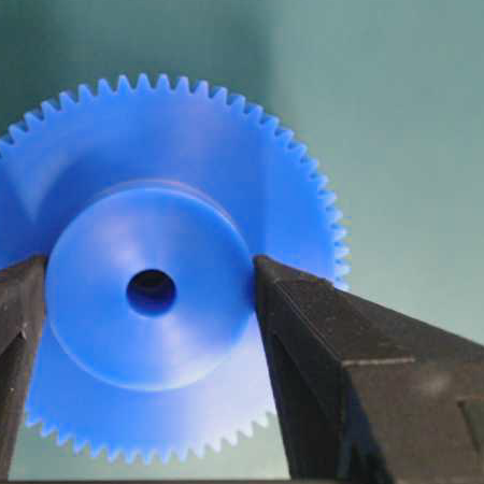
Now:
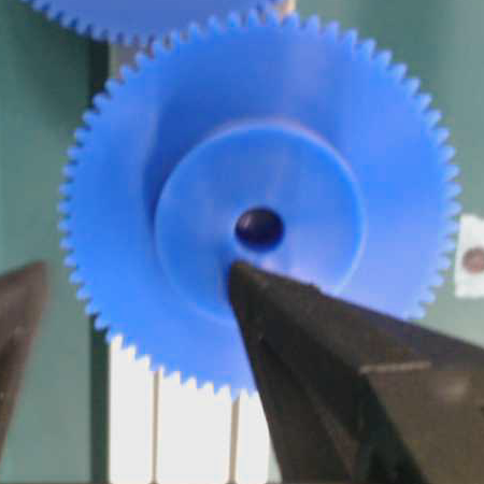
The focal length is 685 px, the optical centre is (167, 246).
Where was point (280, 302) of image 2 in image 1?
on the gripper
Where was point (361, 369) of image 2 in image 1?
on the gripper
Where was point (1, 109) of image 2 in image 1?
out of view
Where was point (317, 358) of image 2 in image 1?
on the gripper
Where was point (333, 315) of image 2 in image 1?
on the gripper
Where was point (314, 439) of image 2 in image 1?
on the gripper
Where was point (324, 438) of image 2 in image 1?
on the gripper
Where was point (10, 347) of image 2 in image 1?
on the gripper
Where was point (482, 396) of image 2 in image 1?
on the gripper
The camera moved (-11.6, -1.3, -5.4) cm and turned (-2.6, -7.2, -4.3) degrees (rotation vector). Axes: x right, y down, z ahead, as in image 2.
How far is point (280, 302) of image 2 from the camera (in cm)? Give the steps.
Match in image 1: it moves with the camera, so can't triangulate
Depth ≈ 12.8 cm
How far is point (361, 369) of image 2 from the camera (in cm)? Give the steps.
Match in image 1: it moves with the camera, so can't triangulate
Depth ≈ 9.5 cm
